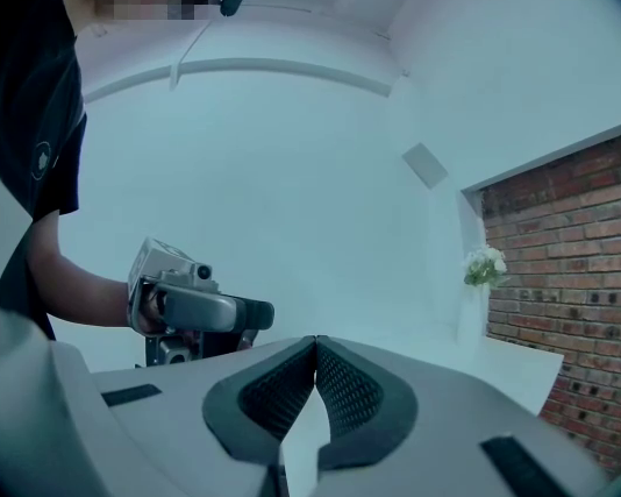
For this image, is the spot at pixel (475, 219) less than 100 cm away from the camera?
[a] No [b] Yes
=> b
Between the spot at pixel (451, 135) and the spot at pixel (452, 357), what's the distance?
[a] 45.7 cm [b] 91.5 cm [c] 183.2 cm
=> b
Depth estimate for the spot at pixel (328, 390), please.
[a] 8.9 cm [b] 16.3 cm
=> a
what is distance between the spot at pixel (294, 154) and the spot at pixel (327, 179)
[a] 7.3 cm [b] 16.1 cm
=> b
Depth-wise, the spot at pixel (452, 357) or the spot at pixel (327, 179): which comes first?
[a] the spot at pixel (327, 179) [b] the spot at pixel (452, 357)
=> b
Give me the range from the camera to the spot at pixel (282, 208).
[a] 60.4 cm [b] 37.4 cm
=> a
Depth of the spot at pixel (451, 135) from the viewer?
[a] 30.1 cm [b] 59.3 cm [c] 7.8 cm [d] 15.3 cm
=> b
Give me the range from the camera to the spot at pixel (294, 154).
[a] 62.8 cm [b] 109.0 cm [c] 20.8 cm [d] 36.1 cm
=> a
